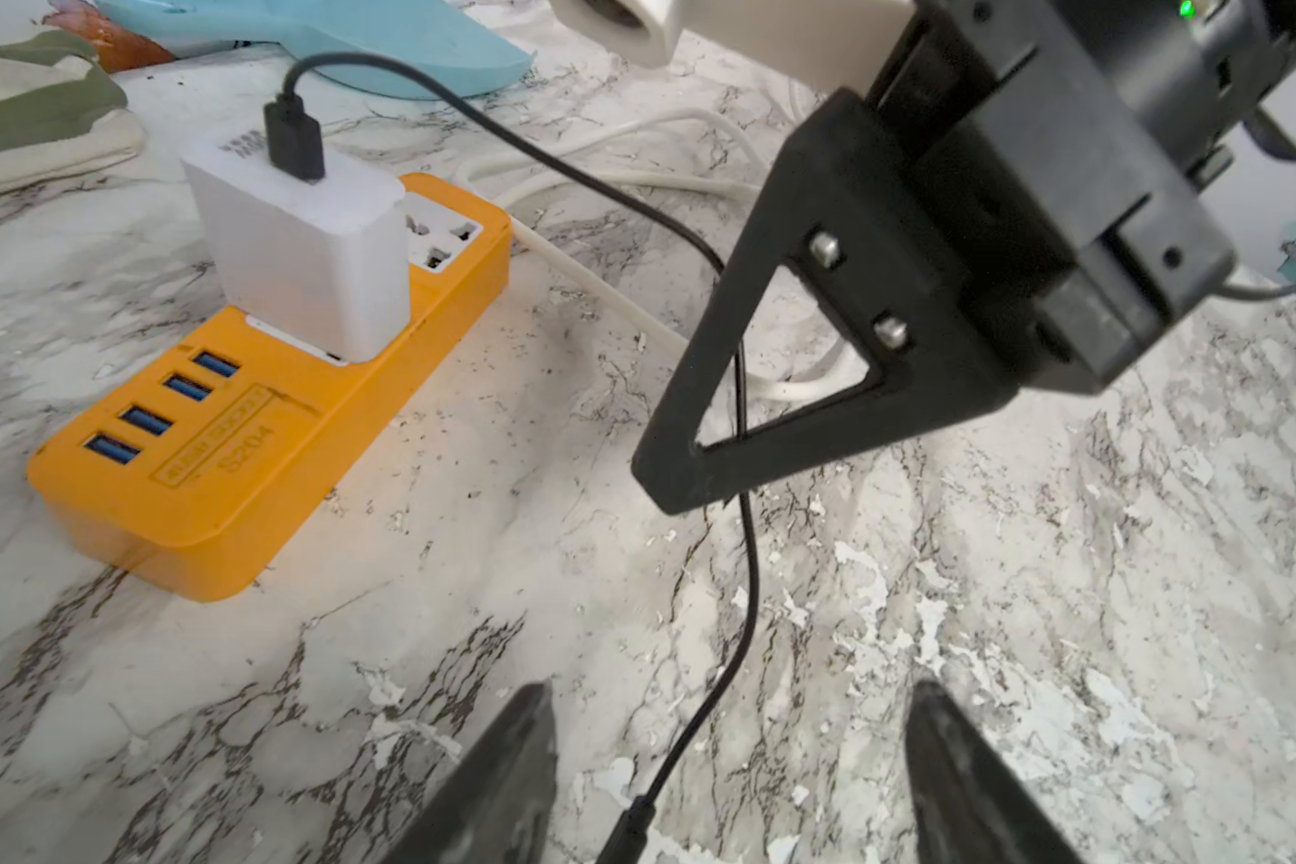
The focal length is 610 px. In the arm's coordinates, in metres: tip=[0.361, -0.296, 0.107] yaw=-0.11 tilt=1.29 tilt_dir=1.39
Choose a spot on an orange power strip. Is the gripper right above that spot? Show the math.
Orange power strip: at (248, 456)
Going straight down, the gripper lands at: (636, 835)
Offset right in the picture ≈ -0.120 m
Offset up in the picture ≈ 0.072 m
Picture right, in the arm's axes = (cos(yaw), sin(yaw)) = (cos(-0.11), sin(-0.11)) = (0.994, -0.110)
Picture up, in the arm's axes = (-sin(yaw), cos(yaw)) = (0.110, 0.994)
Move = offset right · picture right + offset up · picture up = -0.120 · (0.994, -0.110) + 0.072 · (0.110, 0.994) = (-0.111, 0.085) m
Goal = tip + move = (0.361, -0.296) + (-0.111, 0.085) = (0.250, -0.211) m
Length of the move = √((-0.111)² + 0.085²) = 0.140 m
Lined up (within 0.02 m)? 0.140 ≥ 0.02, so no
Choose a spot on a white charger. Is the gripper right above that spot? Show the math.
White charger: at (293, 247)
Going straight down, the gripper lands at: (636, 835)
Offset right in the picture ≈ -0.117 m
Offset up in the picture ≈ 0.110 m
Picture right, in the arm's axes = (cos(yaw), sin(yaw)) = (cos(-0.11), sin(-0.11)) = (0.994, -0.110)
Picture up, in the arm's axes = (-sin(yaw), cos(yaw)) = (0.110, 0.994)
Move = offset right · picture right + offset up · picture up = -0.117 · (0.994, -0.110) + 0.110 · (0.110, 0.994) = (-0.104, 0.122) m
Goal = tip + move = (0.361, -0.296) + (-0.104, 0.122) = (0.257, -0.174) m
Length of the move = √((-0.104)² + 0.122²) = 0.160 m
Lined up (within 0.02 m)? 0.160 ≥ 0.02, so no
